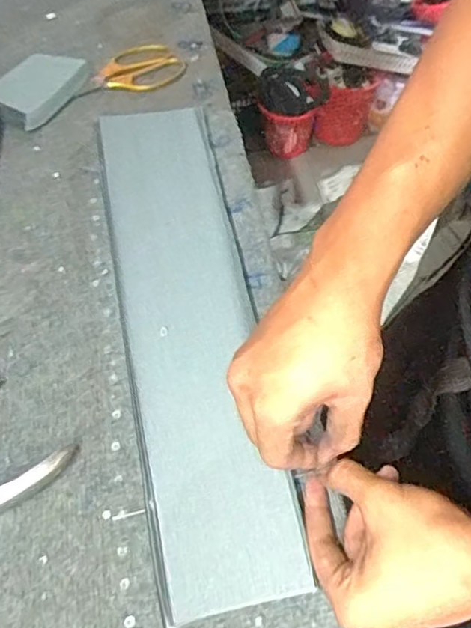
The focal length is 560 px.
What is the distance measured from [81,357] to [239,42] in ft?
5.29

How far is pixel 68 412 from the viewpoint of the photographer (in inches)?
17.56

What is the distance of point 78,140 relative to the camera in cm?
63.6

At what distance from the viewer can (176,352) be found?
44.9 cm

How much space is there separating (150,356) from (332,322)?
0.17 metres

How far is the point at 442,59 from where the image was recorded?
338 mm

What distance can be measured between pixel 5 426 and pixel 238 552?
207 mm

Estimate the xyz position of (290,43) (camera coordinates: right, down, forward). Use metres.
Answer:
(0.181, -0.899, 1.848)

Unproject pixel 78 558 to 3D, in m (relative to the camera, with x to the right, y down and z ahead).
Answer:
(-0.106, 0.165, 0.384)

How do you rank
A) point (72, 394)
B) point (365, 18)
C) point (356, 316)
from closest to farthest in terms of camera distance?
point (356, 316), point (72, 394), point (365, 18)

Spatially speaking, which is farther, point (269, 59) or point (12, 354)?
point (269, 59)

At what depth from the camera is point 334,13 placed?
6.000 feet

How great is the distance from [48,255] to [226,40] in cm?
148.9

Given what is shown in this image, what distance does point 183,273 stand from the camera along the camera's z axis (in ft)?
1.64

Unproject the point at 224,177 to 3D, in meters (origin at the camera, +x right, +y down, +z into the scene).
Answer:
(-0.012, -0.145, 0.597)

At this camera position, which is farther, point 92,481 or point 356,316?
point 92,481

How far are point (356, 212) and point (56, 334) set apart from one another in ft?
0.93

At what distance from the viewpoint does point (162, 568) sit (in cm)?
36.0

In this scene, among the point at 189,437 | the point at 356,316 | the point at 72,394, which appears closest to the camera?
the point at 356,316

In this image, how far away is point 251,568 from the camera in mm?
357

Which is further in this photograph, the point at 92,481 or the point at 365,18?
the point at 365,18

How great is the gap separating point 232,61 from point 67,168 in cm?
138.1

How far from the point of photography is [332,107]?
5.905 feet
